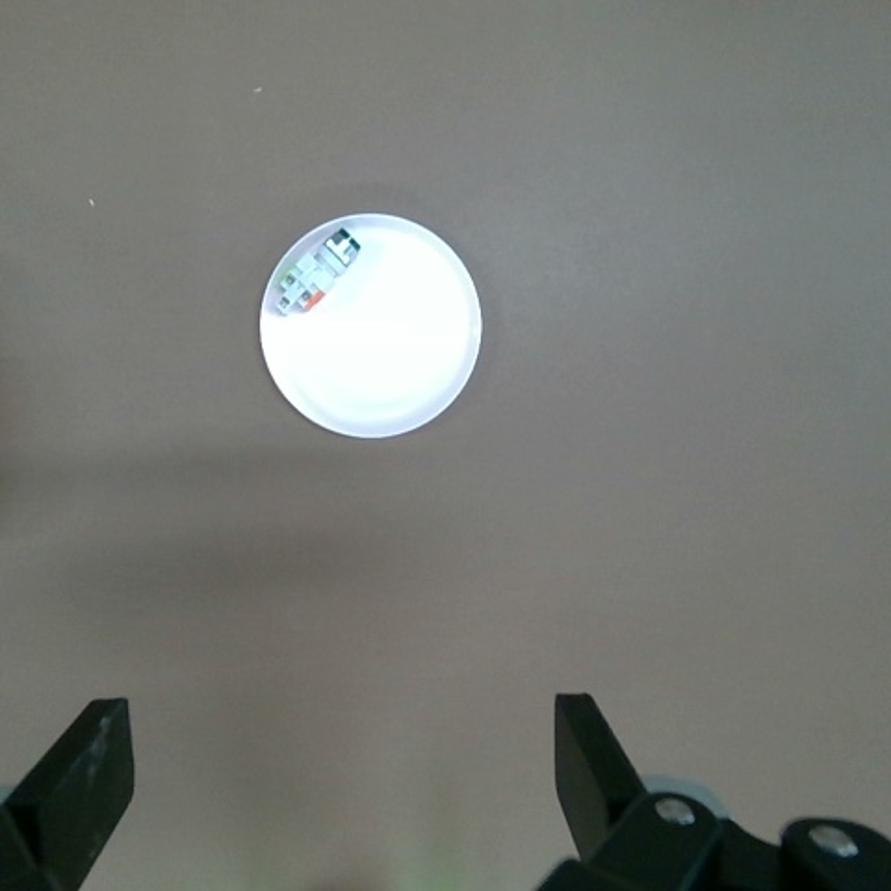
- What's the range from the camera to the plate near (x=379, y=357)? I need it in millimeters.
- 618 millimeters.
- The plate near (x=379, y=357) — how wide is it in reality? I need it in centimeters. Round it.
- 18 centimeters.
